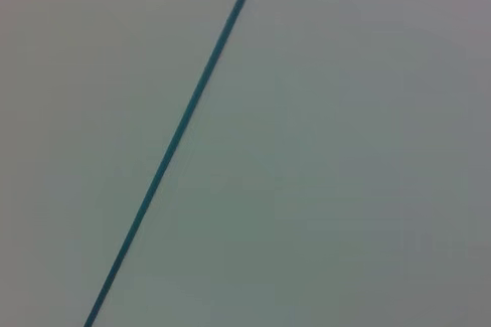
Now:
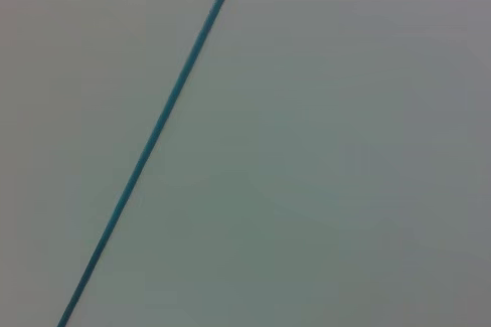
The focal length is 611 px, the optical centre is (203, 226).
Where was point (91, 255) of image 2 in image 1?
[112, 261]
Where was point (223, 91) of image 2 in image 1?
[243, 95]
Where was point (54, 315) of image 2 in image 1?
[77, 322]
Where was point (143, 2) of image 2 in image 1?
[162, 9]
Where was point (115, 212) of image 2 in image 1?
[136, 219]
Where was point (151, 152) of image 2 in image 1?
[171, 158]
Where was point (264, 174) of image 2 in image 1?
[284, 178]
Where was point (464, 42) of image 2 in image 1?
[484, 43]
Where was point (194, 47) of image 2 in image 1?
[213, 53]
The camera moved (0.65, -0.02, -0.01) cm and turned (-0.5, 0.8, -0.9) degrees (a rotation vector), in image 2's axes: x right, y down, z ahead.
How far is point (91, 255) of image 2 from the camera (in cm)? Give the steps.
In image 1: (112, 261)
Lens distortion: small
Corrected for the turn = (112, 261) rotated by (0.5, -0.8, 0.9) degrees = (103, 254)
Shift in x = 103 - 91 = 12 px
Pixels from centre = 103 - 203 = -100 px
Depth = (focal length * move right - pixels from centre * move ahead) / shift = (611 * 0.65 - (-100) * (-0.01)) / 12 = (397.15 - 1) / 12 = 396.15 / 12 = 33.0 cm
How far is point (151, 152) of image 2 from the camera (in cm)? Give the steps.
In image 1: (171, 158)
Lens distortion: small
Corrected for the turn = (171, 158) rotated by (0.5, -0.8, 0.9) degrees = (164, 152)
Shift in x = 164 - 151 = 13 px
Pixels from centre = 164 - 203 = -39 px
Depth = (focal length * move right - pixels from centre * move ahead) / shift = (611 * 0.65 - (-39) * (-0.01)) / 13 = (397.15 - 0.39) / 13 = 396.76 / 13 = 30.5 cm
